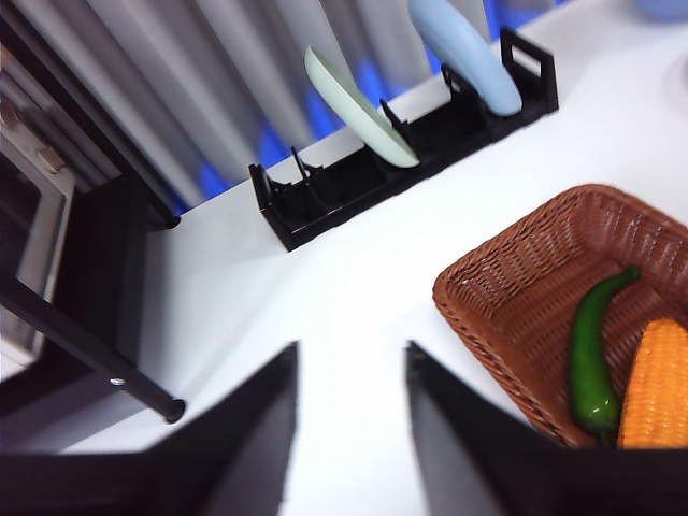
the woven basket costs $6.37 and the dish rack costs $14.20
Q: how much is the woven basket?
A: $6.37
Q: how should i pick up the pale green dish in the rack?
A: grip its rim and lift straight up
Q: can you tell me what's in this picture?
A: a white tabletop with a brown woven basket holding a green pepper and an orange ear of corn, plus a black rack with a pale green dish and a light blue dish standing in it.
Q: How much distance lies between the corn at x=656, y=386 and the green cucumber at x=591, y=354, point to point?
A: approximately 5.6 cm
